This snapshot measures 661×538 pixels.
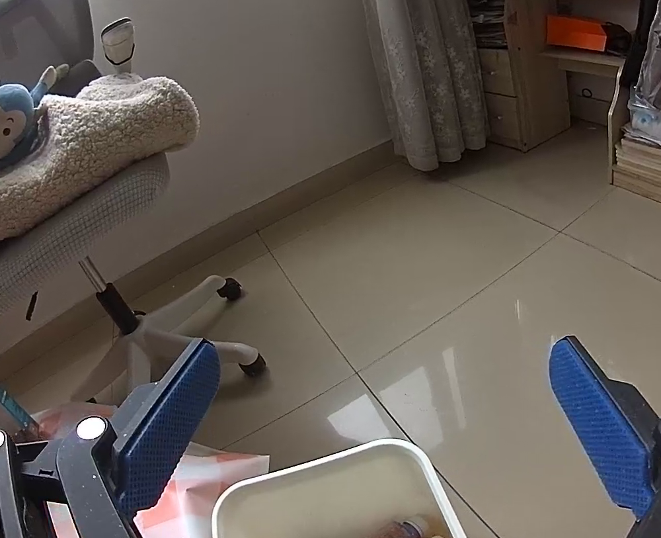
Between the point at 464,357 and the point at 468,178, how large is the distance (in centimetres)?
72.0

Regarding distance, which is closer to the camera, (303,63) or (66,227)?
(66,227)

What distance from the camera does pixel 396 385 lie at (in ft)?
2.474

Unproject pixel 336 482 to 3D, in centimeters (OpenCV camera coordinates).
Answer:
(-0.1, 22.2, 38.4)

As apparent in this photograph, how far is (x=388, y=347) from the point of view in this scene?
2.735 feet

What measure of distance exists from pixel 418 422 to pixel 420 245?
0.526 metres

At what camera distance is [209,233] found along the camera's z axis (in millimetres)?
1385

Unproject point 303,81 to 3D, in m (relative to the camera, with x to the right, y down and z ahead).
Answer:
(-0.105, -0.631, 1.281)

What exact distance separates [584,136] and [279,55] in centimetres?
114.0

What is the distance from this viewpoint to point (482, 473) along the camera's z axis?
0.558 meters

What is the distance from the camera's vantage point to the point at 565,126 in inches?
51.56

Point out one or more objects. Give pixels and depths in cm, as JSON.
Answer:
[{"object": "bin", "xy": [281, 486], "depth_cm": 38.0}]

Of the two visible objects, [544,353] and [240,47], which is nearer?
[544,353]

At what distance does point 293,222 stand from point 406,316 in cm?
64.9

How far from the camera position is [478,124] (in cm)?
125.5

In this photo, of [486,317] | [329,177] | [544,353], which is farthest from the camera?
[329,177]

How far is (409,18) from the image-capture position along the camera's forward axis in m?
1.007

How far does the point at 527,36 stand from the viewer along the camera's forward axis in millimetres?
1070
